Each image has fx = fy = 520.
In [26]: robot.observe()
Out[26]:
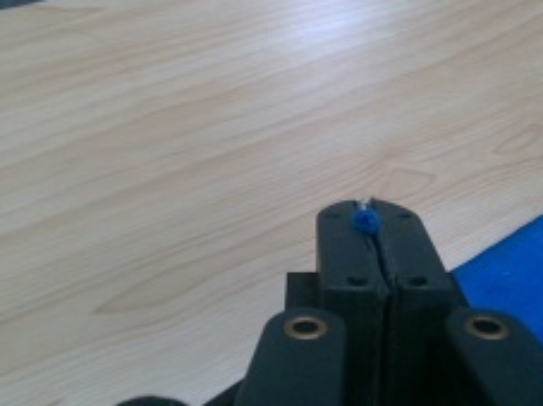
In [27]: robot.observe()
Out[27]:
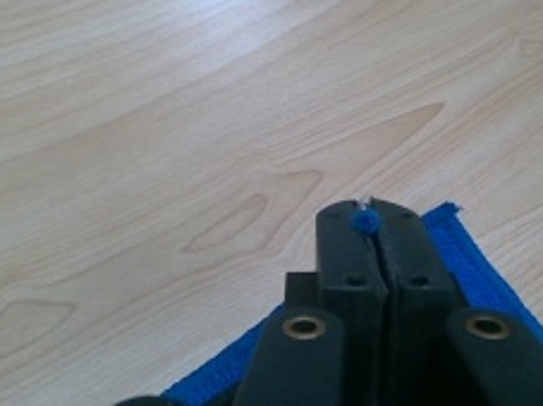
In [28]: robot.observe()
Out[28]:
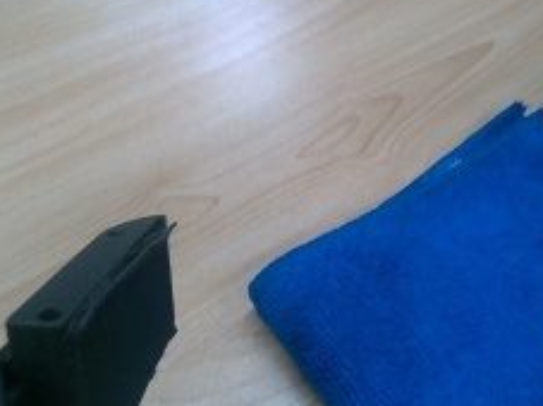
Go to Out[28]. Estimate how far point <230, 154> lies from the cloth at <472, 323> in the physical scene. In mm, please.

110

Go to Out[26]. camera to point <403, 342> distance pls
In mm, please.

79

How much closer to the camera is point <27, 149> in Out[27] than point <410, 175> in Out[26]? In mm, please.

44

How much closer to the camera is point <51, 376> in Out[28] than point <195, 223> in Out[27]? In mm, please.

119

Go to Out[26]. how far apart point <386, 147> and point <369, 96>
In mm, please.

34

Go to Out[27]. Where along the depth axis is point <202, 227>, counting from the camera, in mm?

185

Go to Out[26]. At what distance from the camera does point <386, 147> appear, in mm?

249

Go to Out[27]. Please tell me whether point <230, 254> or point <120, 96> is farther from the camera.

point <120, 96>

